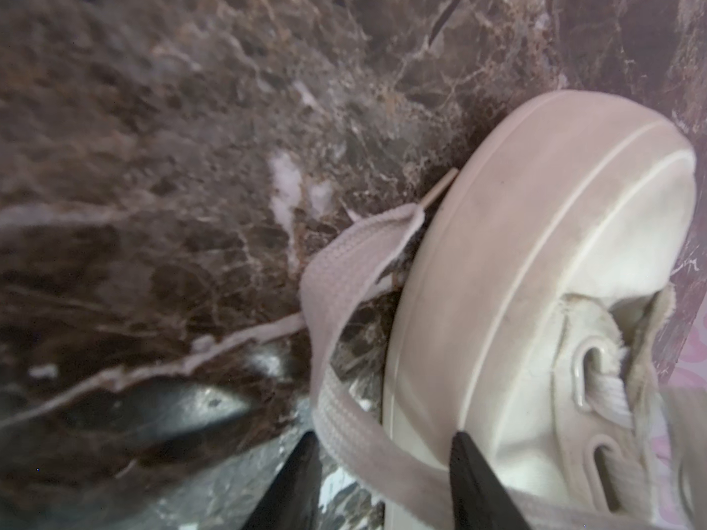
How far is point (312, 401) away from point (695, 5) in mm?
274

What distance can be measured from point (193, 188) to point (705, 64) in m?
0.315

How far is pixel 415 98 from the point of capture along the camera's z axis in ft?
0.303

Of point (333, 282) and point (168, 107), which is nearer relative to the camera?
point (168, 107)

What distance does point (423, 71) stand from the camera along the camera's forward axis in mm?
91

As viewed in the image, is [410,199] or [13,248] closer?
[13,248]

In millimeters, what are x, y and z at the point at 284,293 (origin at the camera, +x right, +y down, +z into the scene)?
(-17, 7, 90)

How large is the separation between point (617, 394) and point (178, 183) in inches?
4.99

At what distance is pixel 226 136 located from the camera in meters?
0.072

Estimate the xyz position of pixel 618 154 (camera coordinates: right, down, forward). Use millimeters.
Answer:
(69, -27, 80)

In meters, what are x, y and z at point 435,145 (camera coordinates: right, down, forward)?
(0.026, -0.035, 0.101)

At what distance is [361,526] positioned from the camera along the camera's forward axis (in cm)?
14.1

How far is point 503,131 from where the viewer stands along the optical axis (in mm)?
96

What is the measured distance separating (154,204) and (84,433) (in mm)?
47

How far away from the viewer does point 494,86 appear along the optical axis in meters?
0.107

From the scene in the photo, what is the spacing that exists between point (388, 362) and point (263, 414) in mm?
41

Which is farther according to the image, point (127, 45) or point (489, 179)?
point (489, 179)

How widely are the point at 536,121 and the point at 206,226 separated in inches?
3.63

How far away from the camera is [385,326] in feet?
0.370

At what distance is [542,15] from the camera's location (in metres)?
0.109

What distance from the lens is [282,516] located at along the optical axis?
2.68 inches
